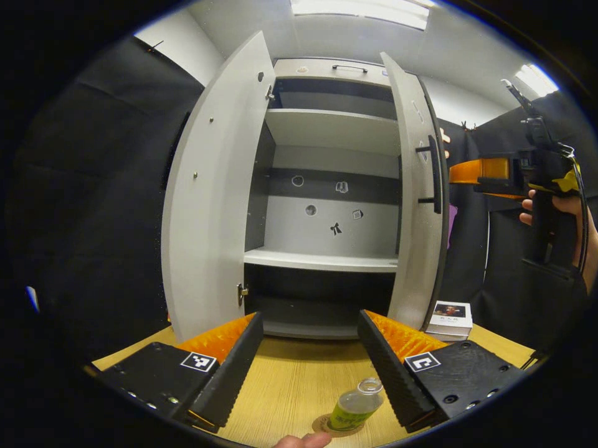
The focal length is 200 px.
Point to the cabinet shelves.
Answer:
[322,258]

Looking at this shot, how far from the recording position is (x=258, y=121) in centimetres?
41.3

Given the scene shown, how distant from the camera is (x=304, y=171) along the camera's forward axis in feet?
2.202

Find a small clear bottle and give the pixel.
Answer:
(357,407)

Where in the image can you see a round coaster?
(324,429)

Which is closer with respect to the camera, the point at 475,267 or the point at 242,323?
the point at 242,323

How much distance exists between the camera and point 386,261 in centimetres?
48.8

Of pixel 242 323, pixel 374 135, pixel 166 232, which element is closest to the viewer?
pixel 242 323

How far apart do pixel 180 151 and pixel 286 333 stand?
451 mm

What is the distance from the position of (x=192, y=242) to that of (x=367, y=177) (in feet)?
2.024

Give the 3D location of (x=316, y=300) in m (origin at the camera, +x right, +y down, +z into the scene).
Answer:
(0.057, 0.293, 0.626)

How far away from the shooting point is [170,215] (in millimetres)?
172

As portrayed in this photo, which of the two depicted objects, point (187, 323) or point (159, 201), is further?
point (159, 201)

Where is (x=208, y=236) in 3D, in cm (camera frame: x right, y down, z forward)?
(-12.9, 2.0, 26.4)

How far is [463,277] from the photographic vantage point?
0.839 m

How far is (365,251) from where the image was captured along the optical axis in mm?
670

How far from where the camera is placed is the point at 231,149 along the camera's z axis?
1.001 ft

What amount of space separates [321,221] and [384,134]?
38.8 centimetres

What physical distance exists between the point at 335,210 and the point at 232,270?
1.416ft

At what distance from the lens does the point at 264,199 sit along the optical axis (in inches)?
24.40
